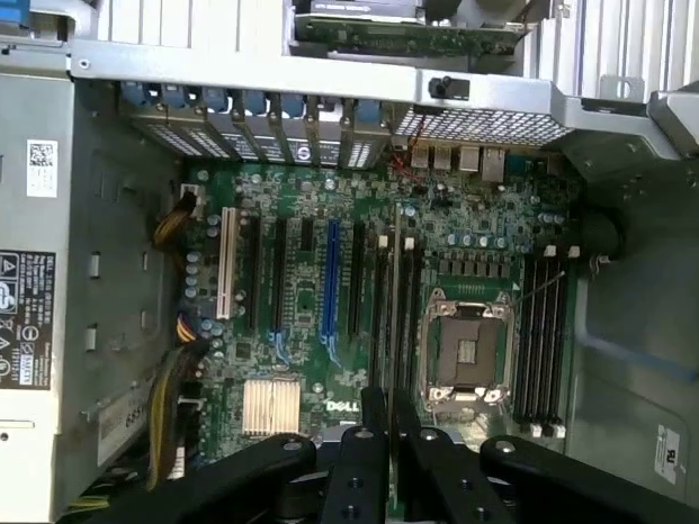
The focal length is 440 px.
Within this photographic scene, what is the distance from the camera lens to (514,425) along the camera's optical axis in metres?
0.365

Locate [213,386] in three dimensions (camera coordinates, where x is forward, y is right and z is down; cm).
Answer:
(35.5, -10.9, 10.0)

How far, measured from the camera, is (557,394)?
1.208ft

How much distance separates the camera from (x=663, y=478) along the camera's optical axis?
265mm

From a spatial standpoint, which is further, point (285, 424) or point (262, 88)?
point (285, 424)

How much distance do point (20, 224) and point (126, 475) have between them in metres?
0.196

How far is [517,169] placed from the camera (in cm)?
36.1

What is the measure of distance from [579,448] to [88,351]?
1.181 ft

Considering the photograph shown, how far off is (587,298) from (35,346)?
0.376 m

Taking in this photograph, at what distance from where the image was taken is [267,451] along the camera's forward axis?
9.7cm

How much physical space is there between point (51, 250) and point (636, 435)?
362mm

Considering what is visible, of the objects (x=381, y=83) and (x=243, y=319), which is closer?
(x=381, y=83)

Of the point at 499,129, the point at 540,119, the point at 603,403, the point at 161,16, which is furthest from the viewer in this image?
the point at 161,16

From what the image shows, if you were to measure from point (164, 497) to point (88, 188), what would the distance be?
18.7 centimetres

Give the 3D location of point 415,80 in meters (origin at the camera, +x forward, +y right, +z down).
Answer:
(0.208, 0.031, -0.086)

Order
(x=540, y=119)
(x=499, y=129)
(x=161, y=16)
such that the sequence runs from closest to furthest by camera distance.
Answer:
(x=540, y=119) → (x=499, y=129) → (x=161, y=16)

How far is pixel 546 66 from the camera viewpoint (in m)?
0.386

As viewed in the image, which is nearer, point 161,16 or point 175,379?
point 175,379

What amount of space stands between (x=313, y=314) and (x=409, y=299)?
0.257 feet

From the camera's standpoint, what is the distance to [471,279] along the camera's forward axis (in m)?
0.364

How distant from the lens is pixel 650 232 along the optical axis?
291 millimetres

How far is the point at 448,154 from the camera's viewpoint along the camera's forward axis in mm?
345

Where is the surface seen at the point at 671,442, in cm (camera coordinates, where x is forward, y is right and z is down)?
(26.1, 19.3, 10.9)
